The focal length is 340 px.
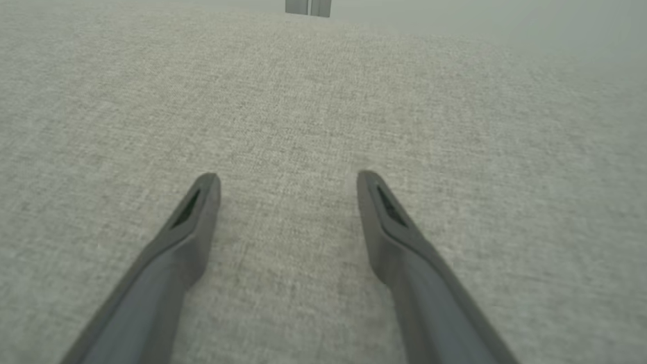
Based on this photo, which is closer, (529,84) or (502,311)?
(502,311)

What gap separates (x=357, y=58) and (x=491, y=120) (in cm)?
7.4

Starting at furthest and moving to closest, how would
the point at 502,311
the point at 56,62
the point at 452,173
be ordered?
the point at 56,62 → the point at 452,173 → the point at 502,311

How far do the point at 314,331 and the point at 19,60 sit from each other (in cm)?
20.3

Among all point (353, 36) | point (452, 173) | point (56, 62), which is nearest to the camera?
point (452, 173)

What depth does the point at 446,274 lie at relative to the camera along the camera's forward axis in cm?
7.5

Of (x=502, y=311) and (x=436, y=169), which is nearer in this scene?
(x=502, y=311)

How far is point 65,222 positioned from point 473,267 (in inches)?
4.76

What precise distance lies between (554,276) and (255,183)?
9.1 centimetres

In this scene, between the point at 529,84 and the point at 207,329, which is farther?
the point at 529,84

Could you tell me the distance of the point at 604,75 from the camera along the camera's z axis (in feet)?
0.65

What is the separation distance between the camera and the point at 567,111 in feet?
0.55

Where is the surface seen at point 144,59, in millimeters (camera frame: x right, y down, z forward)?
(-94, -65, 166)

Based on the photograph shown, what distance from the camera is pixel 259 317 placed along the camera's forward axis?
0.09m

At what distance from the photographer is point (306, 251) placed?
0.328 feet

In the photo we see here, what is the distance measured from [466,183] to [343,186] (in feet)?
0.14

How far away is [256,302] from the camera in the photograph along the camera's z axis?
0.09 m

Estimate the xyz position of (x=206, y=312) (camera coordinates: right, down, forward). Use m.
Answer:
(-0.029, 0.033, 0.085)

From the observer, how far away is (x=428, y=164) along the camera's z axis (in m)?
0.13

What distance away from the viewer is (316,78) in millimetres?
166

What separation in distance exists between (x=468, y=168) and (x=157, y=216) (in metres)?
0.11

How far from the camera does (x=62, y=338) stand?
0.08 metres

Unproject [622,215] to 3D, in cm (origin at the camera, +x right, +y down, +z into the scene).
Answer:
(9.7, 1.1, 12.4)
